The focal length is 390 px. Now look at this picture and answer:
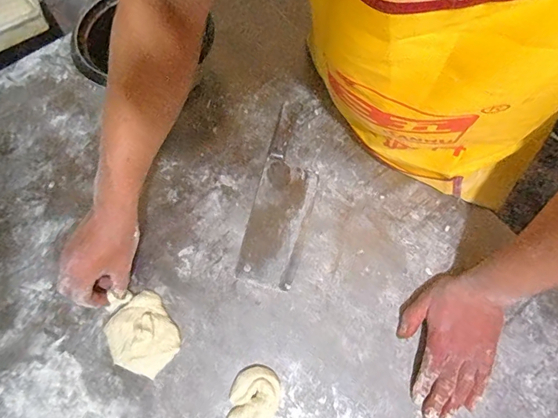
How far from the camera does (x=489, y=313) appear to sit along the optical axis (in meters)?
0.449

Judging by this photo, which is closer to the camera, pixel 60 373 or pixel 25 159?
pixel 60 373

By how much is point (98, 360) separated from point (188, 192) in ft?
0.779

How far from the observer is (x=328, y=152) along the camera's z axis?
0.566 m

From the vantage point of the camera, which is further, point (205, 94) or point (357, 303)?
point (205, 94)

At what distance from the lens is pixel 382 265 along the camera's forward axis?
509mm

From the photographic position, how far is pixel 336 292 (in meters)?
0.497

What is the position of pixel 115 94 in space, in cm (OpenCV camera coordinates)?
(-16.8, -11.8, 39.3)

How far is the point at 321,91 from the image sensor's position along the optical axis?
0.604 m

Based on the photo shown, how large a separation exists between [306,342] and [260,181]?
223 millimetres

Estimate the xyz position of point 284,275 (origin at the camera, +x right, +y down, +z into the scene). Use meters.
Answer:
(0.007, 0.086, 0.502)

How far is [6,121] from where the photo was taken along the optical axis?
57.8 cm

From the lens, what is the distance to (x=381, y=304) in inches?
19.32

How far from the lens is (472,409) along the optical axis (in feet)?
1.472

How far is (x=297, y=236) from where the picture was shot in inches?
20.37

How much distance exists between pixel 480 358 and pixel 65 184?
58.3 centimetres

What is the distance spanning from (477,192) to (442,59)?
0.303 metres

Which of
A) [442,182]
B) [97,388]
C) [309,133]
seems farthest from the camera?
[309,133]

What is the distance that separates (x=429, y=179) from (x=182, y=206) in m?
0.339

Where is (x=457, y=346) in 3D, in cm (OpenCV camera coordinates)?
(20.7, 16.0, 44.9)

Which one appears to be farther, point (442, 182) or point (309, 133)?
point (309, 133)

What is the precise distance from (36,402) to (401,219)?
1.656 ft

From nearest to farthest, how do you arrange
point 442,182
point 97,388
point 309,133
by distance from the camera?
point 97,388, point 442,182, point 309,133
